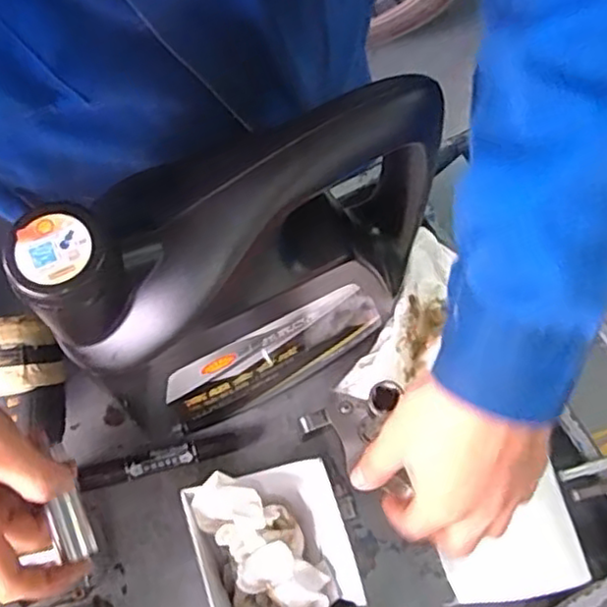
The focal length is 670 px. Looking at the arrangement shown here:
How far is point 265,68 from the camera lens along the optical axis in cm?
44.7

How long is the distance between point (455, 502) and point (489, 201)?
0.153m

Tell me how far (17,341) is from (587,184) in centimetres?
36.7

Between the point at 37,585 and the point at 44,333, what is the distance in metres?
0.174

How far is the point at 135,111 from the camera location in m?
0.374

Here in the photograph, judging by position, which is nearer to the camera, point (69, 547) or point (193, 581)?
point (69, 547)

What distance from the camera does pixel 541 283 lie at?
29.9 cm

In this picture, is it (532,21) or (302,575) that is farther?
(302,575)

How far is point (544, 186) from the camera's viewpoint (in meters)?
0.296

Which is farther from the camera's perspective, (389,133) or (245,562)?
(245,562)

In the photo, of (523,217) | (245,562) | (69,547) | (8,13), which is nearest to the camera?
(8,13)

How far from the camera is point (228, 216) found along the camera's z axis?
0.307 metres

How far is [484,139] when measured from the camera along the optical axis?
1.047ft

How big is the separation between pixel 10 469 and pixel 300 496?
0.683 ft

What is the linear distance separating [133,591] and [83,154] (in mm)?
322

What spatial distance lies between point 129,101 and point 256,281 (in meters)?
0.133

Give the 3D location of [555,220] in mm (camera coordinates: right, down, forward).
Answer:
(107, -35, 290)

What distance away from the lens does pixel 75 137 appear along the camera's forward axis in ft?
1.209

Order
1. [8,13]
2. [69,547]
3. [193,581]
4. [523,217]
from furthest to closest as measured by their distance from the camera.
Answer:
[193,581] → [69,547] → [523,217] → [8,13]

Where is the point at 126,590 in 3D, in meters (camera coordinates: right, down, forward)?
(-0.132, 0.212, 0.502)

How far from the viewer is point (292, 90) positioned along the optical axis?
0.503m

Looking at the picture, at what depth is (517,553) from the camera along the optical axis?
0.473 m

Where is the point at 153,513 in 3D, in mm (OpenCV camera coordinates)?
(-115, 161, 519)
